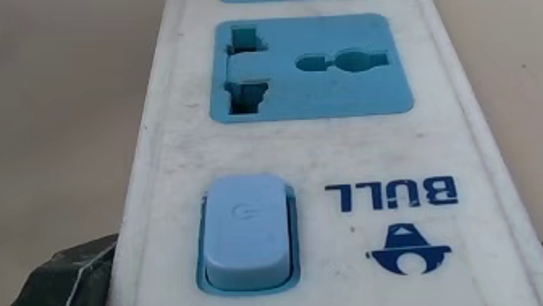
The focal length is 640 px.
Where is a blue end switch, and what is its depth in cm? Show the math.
Position in the image: (248, 229)
Edges: (202, 233), (290, 233)
Size in the image = 290 - 202 = 88 px
True size ≈ 1.0 cm
Depth = focal length × true size / size in the image = 640 × 1.0 / 88 = 7.3 cm
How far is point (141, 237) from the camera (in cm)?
8.1
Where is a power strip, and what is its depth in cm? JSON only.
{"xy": [333, 293], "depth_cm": 7.3}
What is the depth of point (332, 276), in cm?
7.5
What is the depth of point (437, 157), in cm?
8.9
